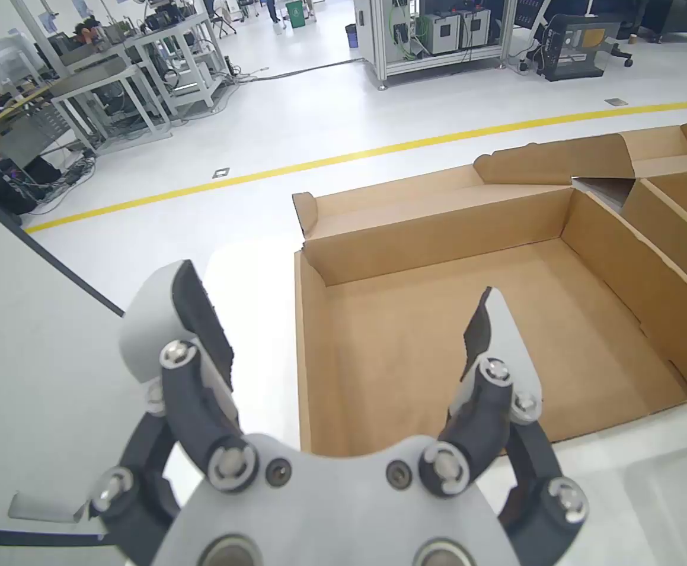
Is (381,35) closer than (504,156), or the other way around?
(504,156)

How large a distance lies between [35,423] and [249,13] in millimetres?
7702

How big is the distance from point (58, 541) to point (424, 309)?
59.4 cm

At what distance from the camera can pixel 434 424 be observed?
23.9 centimetres

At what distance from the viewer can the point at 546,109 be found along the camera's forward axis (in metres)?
2.01

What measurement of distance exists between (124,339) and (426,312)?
0.27 metres

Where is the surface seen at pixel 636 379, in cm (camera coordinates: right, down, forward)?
(24.9, 8.2, 22.8)

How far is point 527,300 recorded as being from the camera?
296mm

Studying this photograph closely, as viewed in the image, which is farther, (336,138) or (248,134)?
(248,134)

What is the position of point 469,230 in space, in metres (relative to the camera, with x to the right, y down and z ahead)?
(0.144, -0.060, 0.323)

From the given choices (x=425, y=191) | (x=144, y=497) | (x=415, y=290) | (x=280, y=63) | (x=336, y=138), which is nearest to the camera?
(x=144, y=497)

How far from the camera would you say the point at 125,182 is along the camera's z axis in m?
2.39

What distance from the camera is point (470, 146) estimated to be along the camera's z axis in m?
1.84

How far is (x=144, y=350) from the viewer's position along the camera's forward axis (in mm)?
84

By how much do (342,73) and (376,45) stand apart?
877 mm

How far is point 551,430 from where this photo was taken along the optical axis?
22.1cm

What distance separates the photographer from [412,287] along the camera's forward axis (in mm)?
331

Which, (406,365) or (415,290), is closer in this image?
(406,365)

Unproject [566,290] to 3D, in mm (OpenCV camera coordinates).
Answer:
(234, 9, 293)

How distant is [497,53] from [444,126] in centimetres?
132.9

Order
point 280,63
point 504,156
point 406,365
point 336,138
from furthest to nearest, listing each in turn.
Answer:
point 280,63 → point 336,138 → point 504,156 → point 406,365

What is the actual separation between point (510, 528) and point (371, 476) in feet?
0.12

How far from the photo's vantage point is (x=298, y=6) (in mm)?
4625
